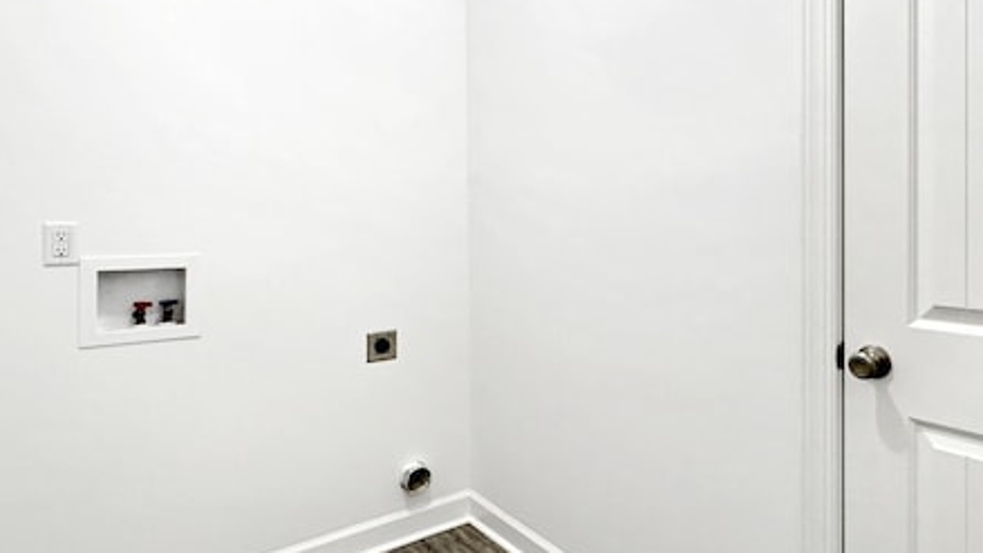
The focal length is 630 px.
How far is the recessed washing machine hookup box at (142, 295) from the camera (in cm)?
185.8
